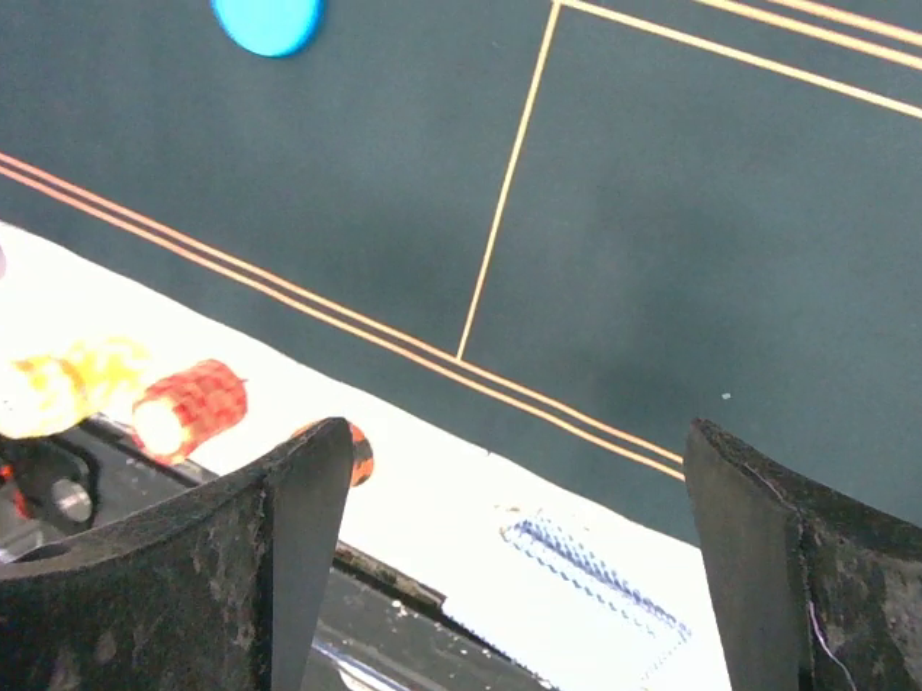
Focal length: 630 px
[INFO] fingertip plane to the blue disc at [279, 29] (meters): 0.18
[INFO] lateral move to align with the blue disc at [279, 29] (meters; use signs: + is left): 0.10
